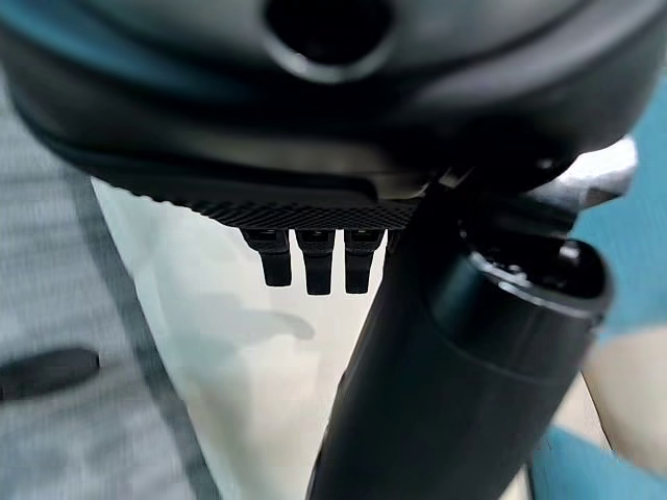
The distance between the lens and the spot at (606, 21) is 4cm.
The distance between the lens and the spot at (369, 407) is 7cm.
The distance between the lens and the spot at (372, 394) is 7cm.
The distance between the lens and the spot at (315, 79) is 5cm.
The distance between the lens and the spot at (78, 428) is 51cm.
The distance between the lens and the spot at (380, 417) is 7cm.
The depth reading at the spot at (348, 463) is 8cm.
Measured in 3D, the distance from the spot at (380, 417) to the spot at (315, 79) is 7cm.
